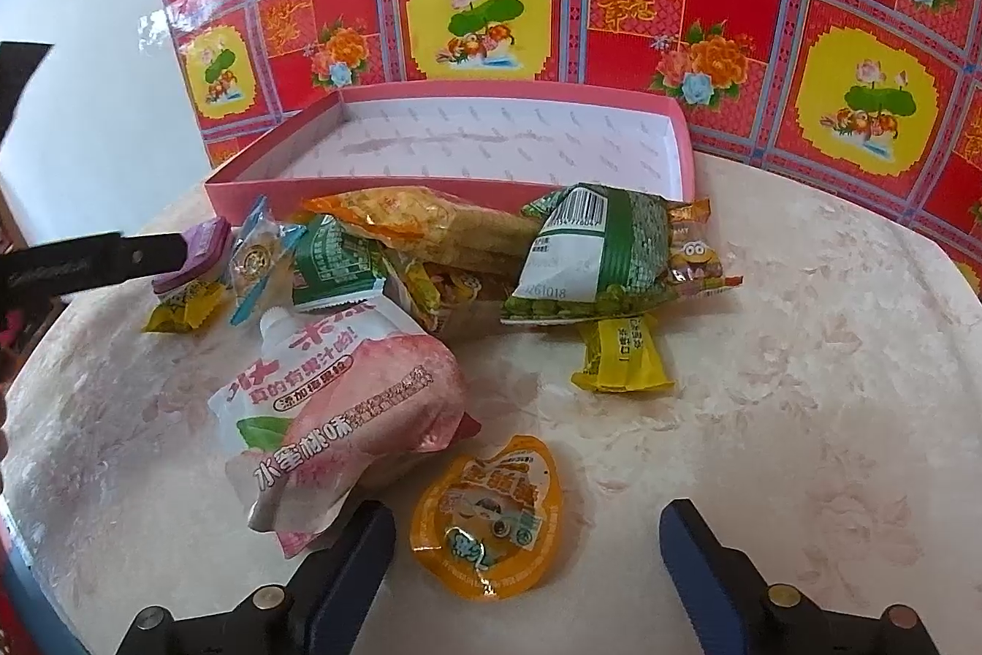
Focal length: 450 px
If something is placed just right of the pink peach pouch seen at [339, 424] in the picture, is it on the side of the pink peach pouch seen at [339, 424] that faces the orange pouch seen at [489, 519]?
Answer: yes
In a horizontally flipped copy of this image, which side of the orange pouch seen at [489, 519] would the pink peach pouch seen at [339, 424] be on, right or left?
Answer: right
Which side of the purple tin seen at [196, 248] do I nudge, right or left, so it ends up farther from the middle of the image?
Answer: right
